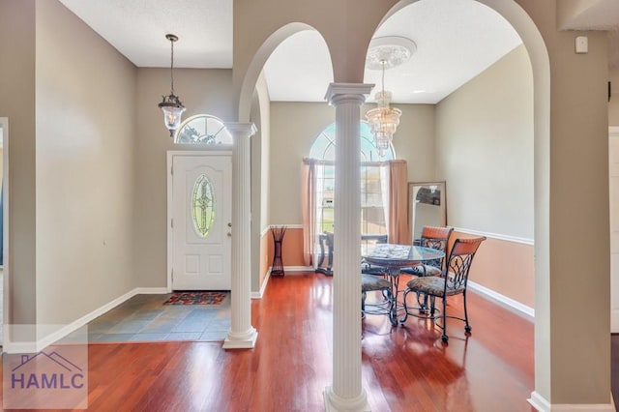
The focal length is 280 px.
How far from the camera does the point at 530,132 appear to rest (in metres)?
3.39

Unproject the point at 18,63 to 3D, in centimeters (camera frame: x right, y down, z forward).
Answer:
(-266, -130, 260)

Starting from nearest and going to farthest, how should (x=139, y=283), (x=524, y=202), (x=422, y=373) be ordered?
(x=422, y=373) < (x=524, y=202) < (x=139, y=283)

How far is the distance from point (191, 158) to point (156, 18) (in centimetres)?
177

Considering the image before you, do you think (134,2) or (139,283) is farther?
(139,283)

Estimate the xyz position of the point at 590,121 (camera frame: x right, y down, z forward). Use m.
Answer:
(1.85, -0.56, 1.87)

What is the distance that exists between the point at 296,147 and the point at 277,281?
2.55 meters

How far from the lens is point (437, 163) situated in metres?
5.67

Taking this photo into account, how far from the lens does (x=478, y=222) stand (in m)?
4.39

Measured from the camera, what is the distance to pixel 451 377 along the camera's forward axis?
224 cm

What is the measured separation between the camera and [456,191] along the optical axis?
499 centimetres

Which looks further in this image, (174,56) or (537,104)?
(174,56)

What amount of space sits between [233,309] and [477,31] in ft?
13.2

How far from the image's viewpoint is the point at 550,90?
1871 mm

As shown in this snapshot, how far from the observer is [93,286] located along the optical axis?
3.36 meters

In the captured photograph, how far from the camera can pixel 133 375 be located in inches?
88.6

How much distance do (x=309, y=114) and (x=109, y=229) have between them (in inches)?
151

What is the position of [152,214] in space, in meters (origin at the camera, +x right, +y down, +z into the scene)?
(-2.33, 0.12, 4.22)

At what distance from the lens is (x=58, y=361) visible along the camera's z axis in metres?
2.50

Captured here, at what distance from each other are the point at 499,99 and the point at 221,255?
4.53m

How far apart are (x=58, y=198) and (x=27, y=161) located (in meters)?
0.42

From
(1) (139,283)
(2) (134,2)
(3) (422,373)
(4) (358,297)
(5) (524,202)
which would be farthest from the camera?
(1) (139,283)

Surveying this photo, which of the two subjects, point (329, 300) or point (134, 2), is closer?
point (134, 2)
